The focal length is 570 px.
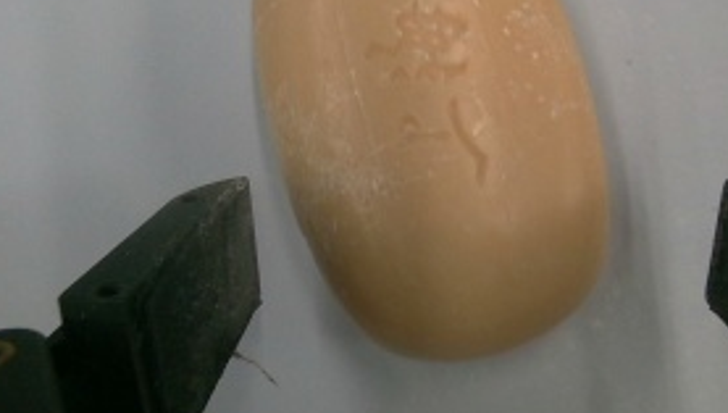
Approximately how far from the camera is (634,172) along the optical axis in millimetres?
112

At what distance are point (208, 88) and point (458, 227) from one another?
0.064m

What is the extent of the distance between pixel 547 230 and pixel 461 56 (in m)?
0.032

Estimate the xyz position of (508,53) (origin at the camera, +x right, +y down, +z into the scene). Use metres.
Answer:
(0.024, -0.025, 0.090)

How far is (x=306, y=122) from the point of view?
96mm

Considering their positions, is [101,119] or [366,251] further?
[101,119]

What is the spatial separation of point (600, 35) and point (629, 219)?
3.9 centimetres

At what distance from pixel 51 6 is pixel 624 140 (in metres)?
0.124

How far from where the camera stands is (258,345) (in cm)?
12.0

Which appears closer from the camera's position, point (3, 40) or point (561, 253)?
point (561, 253)

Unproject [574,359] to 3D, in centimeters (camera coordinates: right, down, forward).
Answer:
(4.3, 3.1, 11.3)

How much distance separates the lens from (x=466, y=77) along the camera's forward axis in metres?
0.090

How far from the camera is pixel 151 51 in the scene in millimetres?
125

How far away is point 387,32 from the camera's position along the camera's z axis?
0.091m

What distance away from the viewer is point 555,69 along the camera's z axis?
9.2 centimetres

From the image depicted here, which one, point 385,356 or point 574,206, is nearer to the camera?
point 574,206

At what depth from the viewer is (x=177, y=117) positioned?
124mm

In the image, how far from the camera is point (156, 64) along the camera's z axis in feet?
0.408

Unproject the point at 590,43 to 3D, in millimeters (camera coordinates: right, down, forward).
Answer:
(48, -34, 114)

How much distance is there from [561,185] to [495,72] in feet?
0.071

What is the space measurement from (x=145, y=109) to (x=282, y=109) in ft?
0.134
